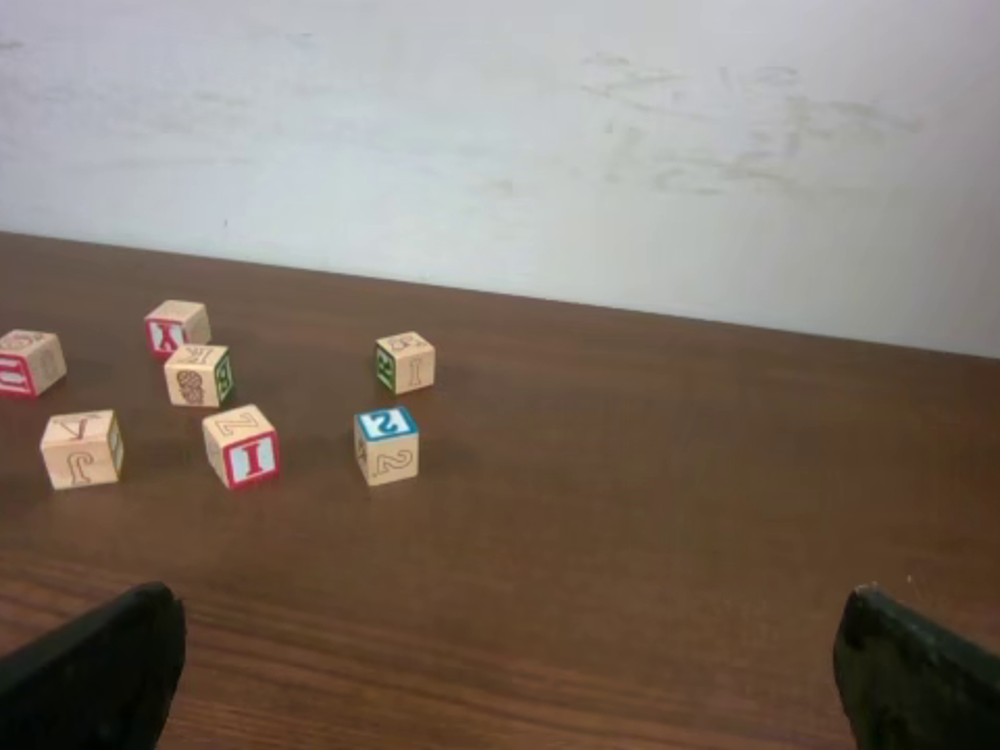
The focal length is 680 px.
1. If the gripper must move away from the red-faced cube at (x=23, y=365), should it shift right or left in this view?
Right
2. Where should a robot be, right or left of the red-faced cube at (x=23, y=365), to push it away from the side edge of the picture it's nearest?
Left
